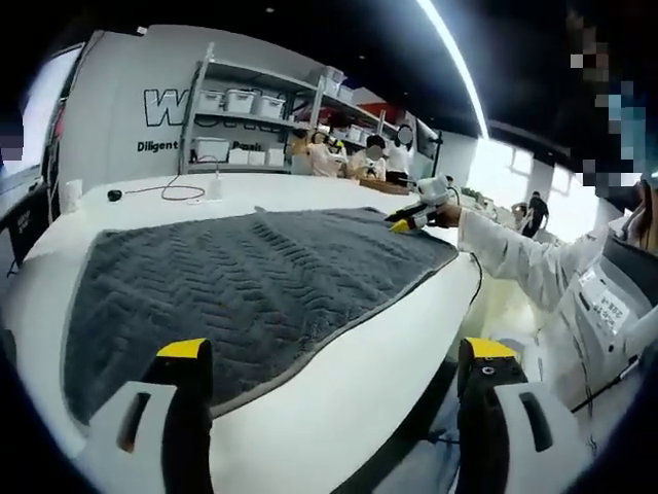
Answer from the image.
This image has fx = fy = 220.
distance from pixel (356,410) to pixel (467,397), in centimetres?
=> They're about 9 centimetres apart.
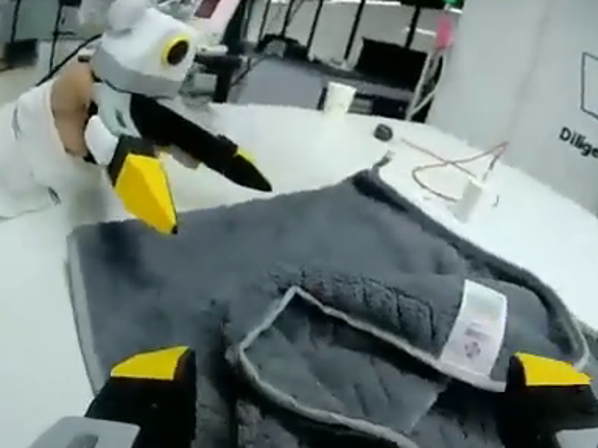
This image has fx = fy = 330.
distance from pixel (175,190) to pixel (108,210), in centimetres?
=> They're about 7 centimetres apart.
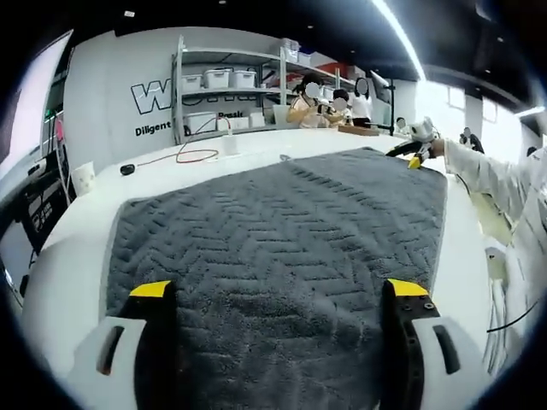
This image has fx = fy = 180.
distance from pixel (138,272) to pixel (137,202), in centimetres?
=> They're about 16 centimetres apart.
